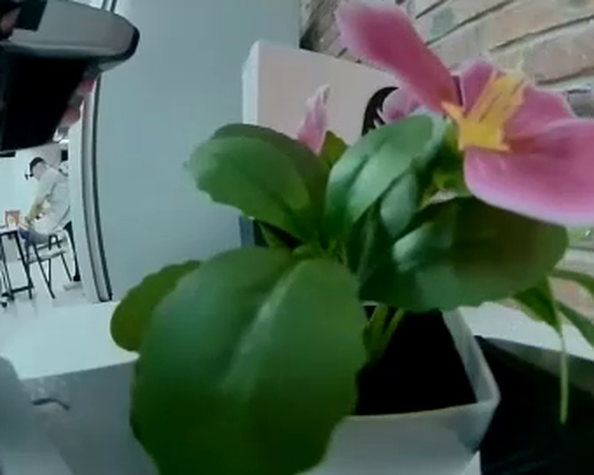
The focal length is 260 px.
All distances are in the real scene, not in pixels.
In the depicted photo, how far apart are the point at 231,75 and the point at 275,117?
0.421m

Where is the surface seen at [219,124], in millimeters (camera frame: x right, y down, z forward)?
(-190, -257, 594)

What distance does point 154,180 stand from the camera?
573 millimetres

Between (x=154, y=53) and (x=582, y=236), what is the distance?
0.828m

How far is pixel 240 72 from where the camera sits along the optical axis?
23.08 inches

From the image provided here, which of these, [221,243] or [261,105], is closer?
[261,105]

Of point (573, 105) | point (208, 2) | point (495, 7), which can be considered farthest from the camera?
point (208, 2)

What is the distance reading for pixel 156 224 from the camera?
588 millimetres

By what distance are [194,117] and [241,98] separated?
0.121m

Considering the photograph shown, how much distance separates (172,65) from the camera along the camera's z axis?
0.536m

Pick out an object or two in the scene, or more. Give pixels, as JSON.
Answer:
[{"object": "pink bloom", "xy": [507, 138]}]

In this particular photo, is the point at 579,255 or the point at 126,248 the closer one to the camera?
the point at 579,255

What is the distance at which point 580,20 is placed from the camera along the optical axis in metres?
0.104

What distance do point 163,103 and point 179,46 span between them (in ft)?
0.478

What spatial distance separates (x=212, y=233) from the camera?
627 millimetres

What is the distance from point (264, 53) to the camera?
10.23 inches

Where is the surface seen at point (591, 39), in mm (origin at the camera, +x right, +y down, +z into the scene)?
(261, -183, 103)

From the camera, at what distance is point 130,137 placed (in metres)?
0.541
